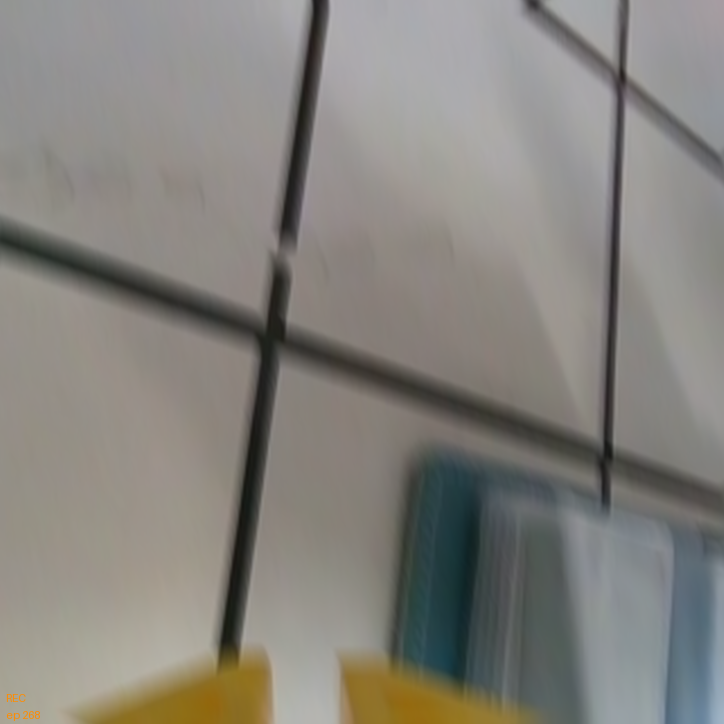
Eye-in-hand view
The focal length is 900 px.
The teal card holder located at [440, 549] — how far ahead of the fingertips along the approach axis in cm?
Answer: 6
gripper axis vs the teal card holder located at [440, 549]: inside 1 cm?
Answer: Nope.
